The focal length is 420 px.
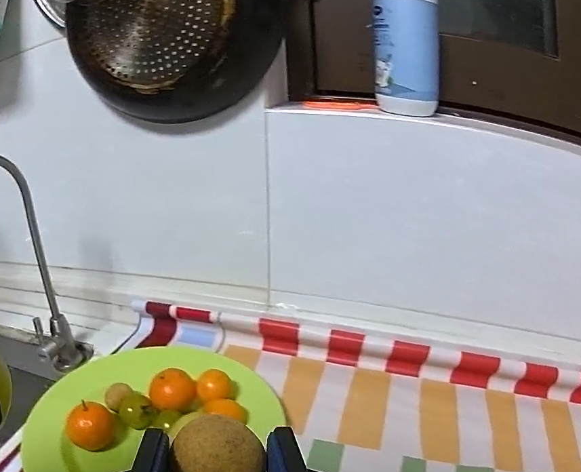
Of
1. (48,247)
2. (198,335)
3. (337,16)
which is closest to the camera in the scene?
(337,16)

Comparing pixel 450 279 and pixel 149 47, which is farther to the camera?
pixel 450 279

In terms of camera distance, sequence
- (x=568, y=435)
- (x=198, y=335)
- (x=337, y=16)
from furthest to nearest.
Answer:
(x=198, y=335)
(x=337, y=16)
(x=568, y=435)

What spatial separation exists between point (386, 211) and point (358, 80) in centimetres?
14.1

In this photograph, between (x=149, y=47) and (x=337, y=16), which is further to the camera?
(x=337, y=16)

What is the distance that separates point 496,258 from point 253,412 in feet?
0.868

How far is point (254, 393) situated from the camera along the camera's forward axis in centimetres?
34.0

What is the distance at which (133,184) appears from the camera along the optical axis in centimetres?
42.9

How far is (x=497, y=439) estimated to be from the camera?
1.017ft

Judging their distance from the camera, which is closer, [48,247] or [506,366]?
[506,366]

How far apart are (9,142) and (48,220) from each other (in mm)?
122

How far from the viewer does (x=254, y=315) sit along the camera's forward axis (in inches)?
16.65

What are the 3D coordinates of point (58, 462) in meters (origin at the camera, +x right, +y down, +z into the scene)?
(-0.172, 0.165, 0.244)

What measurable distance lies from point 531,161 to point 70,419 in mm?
445

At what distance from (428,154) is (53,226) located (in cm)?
44.1

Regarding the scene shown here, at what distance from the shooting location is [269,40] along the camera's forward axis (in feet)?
1.097

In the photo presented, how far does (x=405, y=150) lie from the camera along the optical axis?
357 mm

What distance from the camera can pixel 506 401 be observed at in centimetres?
35.8

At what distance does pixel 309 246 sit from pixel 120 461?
0.259m

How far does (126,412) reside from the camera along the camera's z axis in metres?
0.294

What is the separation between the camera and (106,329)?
46.2 cm

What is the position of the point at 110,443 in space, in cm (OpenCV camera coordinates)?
(-14.1, 16.3, 27.9)

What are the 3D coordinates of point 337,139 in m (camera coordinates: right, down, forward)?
(0.043, -0.087, 0.367)
